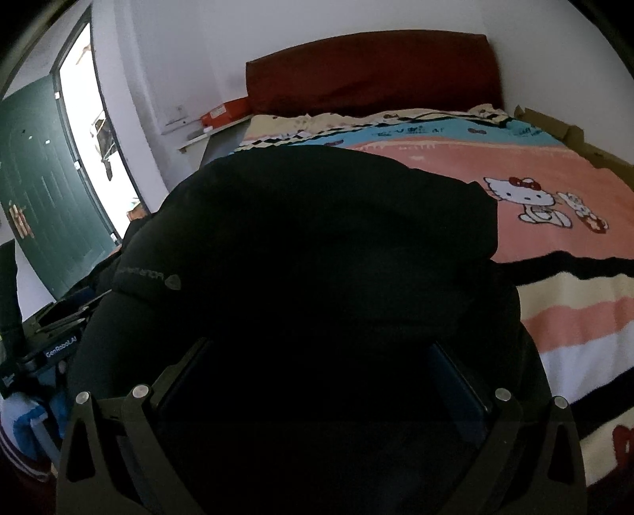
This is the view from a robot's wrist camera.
how far is the spot at (481, 388) from the spot at (149, 107) in real life
147 cm

Give the depth of the spot at (263, 105) relative to the camera.
116 cm

What distance is the spot at (481, 388) from the camera at?
7 cm

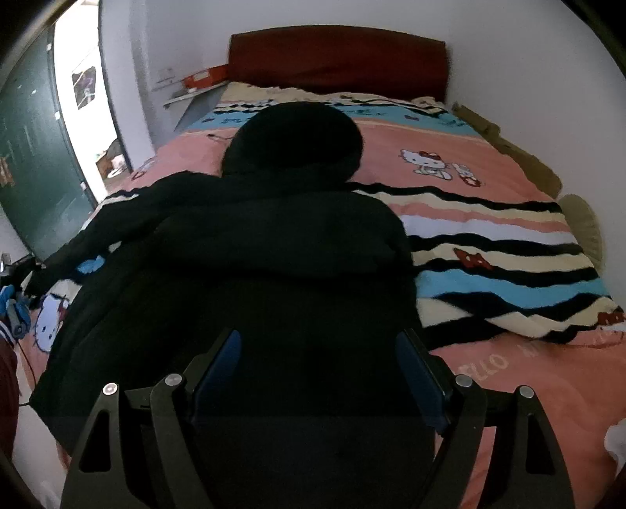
how far is the spot at (279, 181) from the spot at (380, 212) in real life
21 cm

Give the depth of the spot at (330, 331) relative to the camera.
22 cm

What distance is the spot at (380, 212) from the camera at?
32 cm

